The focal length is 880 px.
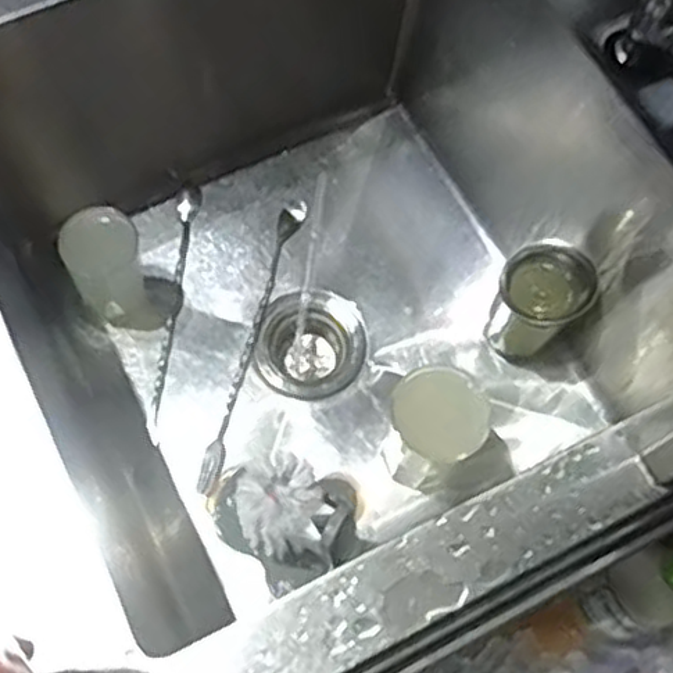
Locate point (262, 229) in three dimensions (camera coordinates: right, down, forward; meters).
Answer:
(-0.076, -0.111, 0.906)

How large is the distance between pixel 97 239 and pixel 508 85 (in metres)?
0.472

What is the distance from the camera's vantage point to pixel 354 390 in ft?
2.814

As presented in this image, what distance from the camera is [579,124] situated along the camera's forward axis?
3.042ft

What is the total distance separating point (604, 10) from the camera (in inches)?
25.39

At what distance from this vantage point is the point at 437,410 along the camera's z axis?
2.332ft

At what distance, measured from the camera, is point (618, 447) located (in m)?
0.535

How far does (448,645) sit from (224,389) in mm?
395

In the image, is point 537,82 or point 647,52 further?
point 537,82

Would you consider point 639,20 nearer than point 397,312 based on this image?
Yes

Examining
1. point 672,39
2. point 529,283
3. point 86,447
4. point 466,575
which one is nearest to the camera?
point 466,575

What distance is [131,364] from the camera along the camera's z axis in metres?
0.847

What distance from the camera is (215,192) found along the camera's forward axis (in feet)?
3.021

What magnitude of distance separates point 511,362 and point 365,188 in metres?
0.237

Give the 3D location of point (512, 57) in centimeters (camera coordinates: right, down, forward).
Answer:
(18.6, -29.5, 93.1)

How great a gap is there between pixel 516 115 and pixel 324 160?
0.708ft

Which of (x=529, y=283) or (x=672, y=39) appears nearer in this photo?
(x=672, y=39)

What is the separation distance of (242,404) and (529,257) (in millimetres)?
300

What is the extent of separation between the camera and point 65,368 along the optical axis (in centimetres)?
86.2

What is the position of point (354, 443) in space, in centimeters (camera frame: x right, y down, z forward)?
(1.7, 10.2, 84.1)

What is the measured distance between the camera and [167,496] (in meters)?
0.801

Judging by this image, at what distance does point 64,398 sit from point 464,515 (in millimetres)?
491

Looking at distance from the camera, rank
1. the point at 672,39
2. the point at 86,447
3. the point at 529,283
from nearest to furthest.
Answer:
1. the point at 672,39
2. the point at 529,283
3. the point at 86,447
